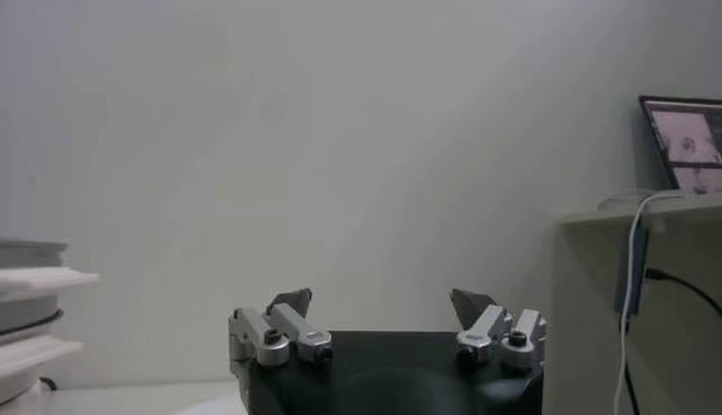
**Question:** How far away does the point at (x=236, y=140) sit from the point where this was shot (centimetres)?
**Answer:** Looks like 65.4 centimetres.

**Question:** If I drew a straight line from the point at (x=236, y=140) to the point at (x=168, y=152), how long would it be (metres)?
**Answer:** ~0.114 metres

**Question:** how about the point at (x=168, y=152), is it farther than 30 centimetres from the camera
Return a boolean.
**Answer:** True

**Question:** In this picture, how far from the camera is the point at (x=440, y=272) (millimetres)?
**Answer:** I'd estimate 721 millimetres.

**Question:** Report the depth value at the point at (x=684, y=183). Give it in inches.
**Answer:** Looks like 32.0 inches.

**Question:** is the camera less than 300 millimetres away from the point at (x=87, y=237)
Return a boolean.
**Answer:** False

